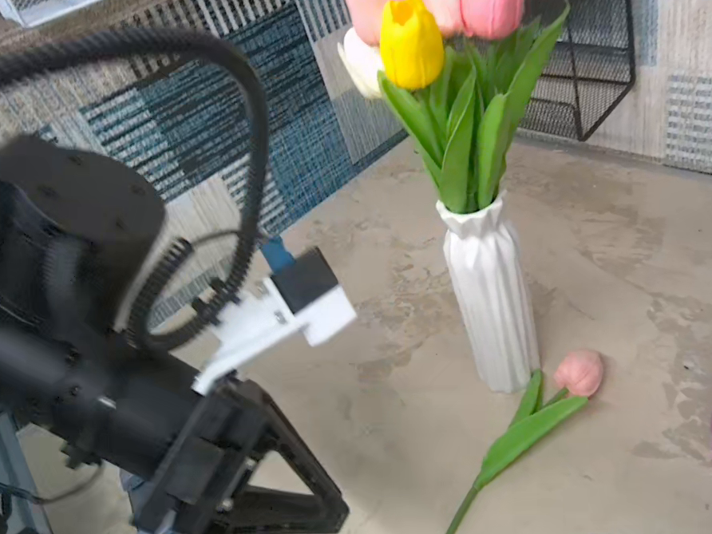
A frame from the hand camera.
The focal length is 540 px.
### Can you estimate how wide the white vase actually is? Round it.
Approx. 2 in

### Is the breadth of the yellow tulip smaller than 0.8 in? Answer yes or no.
No

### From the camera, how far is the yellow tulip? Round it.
Approx. 11 in

